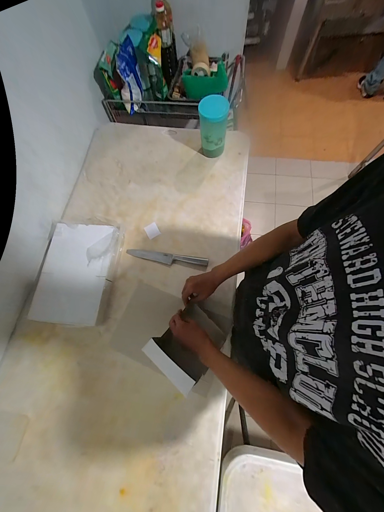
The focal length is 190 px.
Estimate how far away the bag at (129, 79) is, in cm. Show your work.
Edge pixels: (123, 39), (137, 110)
Actual size ≈ 33.7 cm
Size in pixels = √((137 − 123)² + (110 − 39)²) = 72 px
Depth = focal length × actual size / size in pixels = 190 × 33.7 / 72 = 88.9 cm
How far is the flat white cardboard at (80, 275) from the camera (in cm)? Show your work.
Edge pixels: (89, 224), (63, 324)
Actual size ≈ 37.3 cm
Size in pixels = √((89 − 63)² + (324 − 224)²) = 103 px
Depth = focal length × actual size / size in pixels = 190 × 37.3 / 103 = 68.8 cm
